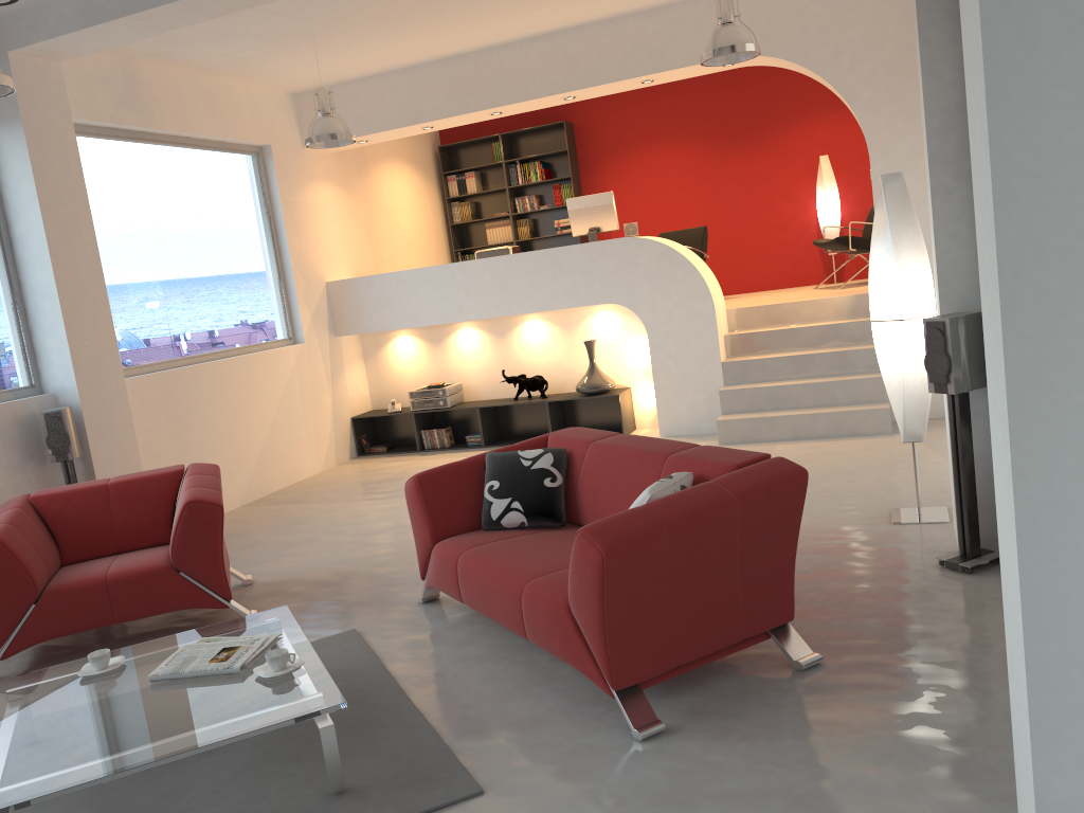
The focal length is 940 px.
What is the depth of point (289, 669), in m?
3.221
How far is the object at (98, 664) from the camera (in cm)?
350.5
